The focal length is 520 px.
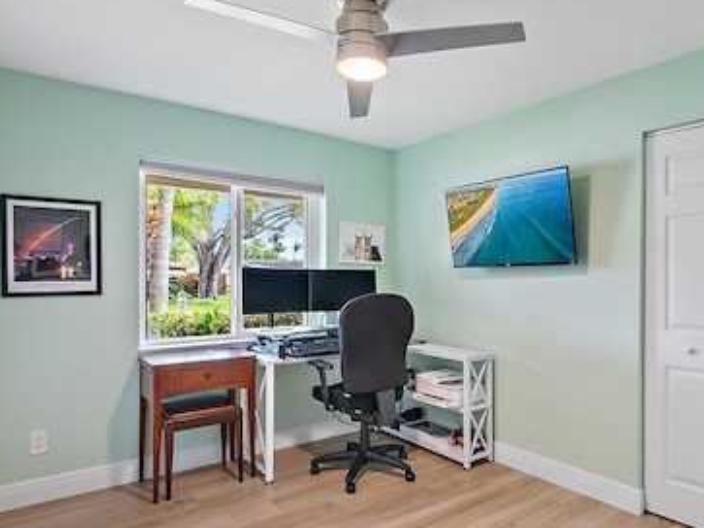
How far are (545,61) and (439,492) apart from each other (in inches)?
94.6

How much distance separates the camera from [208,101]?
11.2 ft

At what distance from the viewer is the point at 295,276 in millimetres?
3694

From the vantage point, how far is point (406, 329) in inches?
123

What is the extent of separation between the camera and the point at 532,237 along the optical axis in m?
3.05

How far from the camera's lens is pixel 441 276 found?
390 centimetres

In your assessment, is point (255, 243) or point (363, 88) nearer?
point (363, 88)

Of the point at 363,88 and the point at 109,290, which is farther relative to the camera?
the point at 109,290

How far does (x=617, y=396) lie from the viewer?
2632mm

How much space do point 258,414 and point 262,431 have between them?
144 millimetres

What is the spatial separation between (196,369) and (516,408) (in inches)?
77.6

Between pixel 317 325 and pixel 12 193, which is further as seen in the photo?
pixel 317 325

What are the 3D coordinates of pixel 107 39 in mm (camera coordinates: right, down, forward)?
(-1088, -1011, 2619)

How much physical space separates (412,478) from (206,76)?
2.55 meters

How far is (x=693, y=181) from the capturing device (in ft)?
7.86

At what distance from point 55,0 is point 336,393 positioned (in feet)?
7.46

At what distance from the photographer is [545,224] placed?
295cm

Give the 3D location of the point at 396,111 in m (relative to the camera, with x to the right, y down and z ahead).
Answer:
(0.31, -0.97, 3.41)

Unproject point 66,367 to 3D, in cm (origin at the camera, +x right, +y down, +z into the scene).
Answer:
(-156, 59, 312)

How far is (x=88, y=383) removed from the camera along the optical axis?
317cm

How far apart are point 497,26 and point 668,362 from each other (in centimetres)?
186

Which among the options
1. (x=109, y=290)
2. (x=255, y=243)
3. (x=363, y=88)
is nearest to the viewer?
(x=363, y=88)

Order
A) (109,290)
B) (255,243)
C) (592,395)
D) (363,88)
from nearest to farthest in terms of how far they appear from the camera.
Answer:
(363,88), (592,395), (109,290), (255,243)
